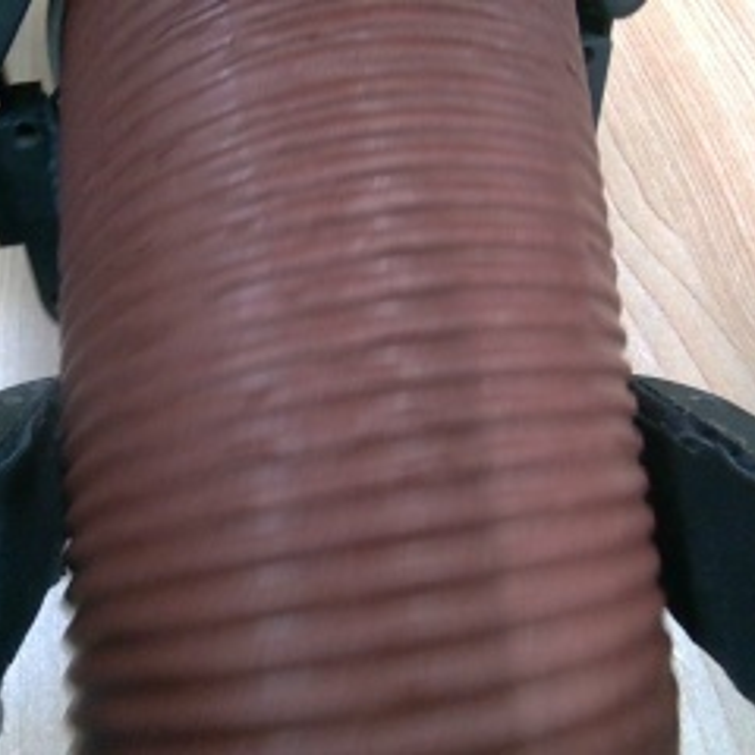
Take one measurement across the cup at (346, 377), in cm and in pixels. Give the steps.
Actual span ≈ 6.0 cm
Edge pixels: (67, 381), (627, 374)
Span in the image = √((627 - 67)² + (381 - 374)²) = 560 px
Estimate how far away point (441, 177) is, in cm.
6.4
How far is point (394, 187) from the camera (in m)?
0.06
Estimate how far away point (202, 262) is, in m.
0.06
